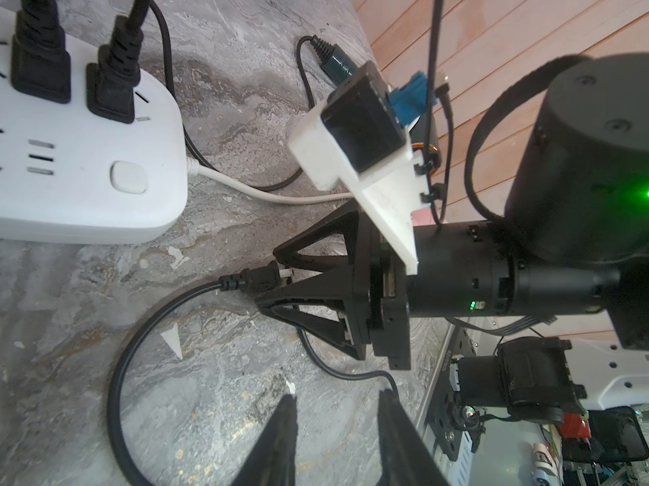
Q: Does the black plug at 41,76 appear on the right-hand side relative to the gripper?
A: No
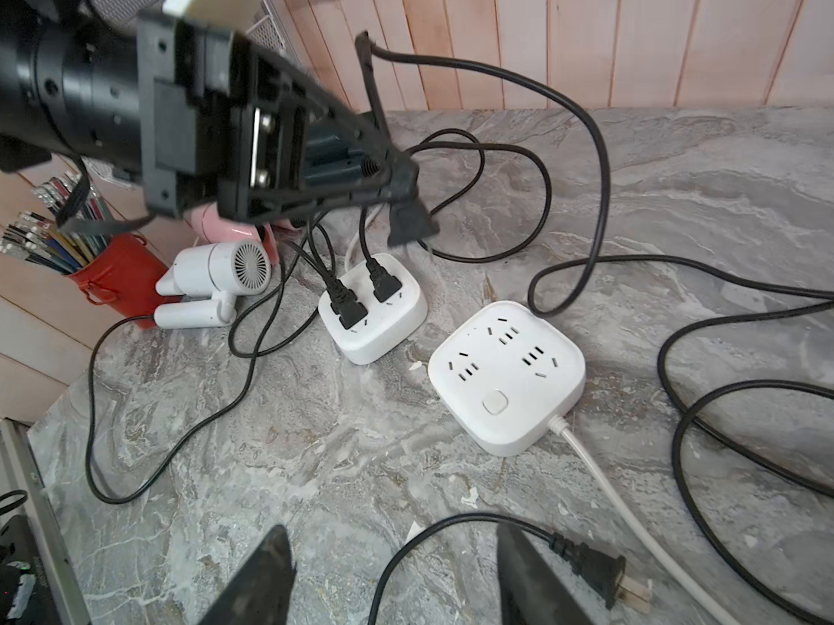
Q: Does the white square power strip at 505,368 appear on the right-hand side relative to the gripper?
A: Yes
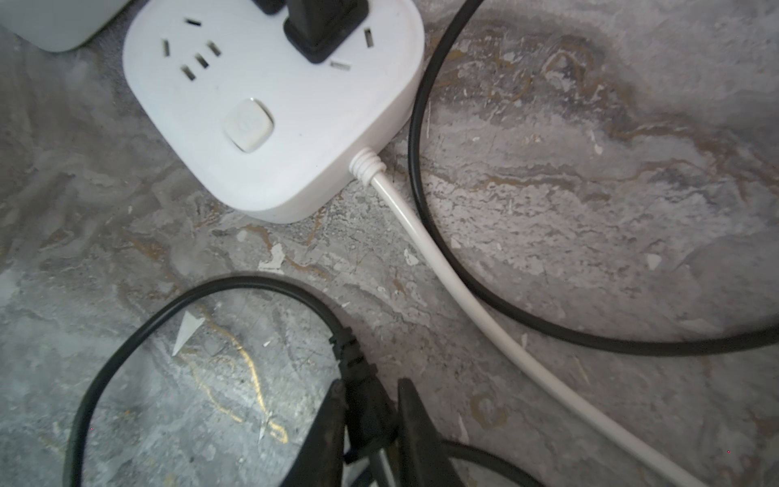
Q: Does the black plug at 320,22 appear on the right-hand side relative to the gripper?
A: No
